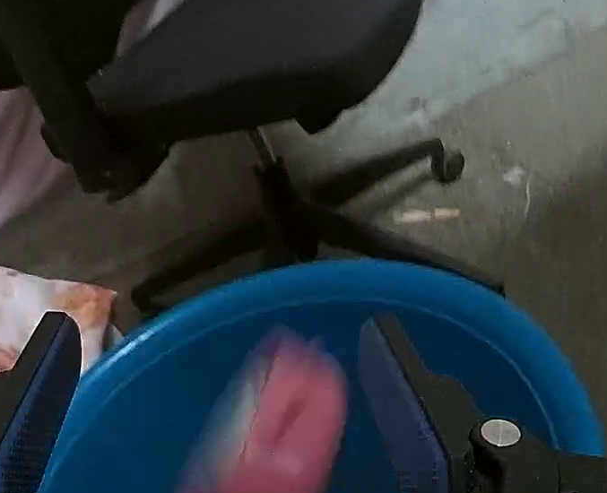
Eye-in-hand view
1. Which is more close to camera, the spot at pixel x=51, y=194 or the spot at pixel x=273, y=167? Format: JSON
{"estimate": "spot at pixel x=273, y=167"}
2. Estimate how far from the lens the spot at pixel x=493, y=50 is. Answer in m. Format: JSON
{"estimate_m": 1.193}
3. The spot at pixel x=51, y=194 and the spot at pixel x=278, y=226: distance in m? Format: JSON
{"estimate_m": 0.532}
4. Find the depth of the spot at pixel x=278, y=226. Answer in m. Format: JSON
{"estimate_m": 0.831}
